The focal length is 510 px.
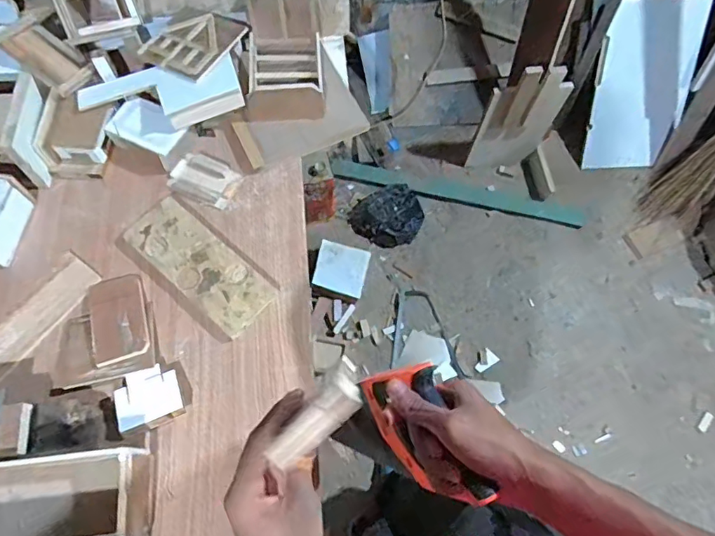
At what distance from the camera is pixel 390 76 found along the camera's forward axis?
1.794m

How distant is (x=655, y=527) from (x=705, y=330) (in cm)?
142.5

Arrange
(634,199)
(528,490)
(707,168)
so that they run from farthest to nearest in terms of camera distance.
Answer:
(634,199) > (707,168) > (528,490)

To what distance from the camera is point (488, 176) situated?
5.617 ft

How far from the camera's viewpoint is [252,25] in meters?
0.860

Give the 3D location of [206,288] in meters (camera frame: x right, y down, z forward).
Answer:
(-0.218, 0.030, 0.730)

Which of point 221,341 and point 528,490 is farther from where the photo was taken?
point 221,341

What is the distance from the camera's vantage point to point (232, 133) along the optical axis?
0.860 metres

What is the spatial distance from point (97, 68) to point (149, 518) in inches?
26.50

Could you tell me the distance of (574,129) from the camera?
1813mm

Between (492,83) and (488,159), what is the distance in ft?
0.876

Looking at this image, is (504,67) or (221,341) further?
(504,67)

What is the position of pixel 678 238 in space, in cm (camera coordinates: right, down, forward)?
(101.0, -9.4, 163.9)

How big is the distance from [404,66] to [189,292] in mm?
1332

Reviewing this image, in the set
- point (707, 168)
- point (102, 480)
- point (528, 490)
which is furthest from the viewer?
point (707, 168)

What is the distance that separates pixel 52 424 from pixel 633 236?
1.661 meters

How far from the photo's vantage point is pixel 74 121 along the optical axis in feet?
2.625

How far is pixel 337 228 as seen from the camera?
163.6cm

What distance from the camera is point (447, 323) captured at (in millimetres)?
1521

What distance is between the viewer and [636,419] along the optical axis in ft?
4.650

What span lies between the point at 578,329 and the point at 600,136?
699 mm

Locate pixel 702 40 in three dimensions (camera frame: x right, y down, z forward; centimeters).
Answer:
(109.6, -72.6, 165.8)

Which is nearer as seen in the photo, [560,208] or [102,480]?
[102,480]
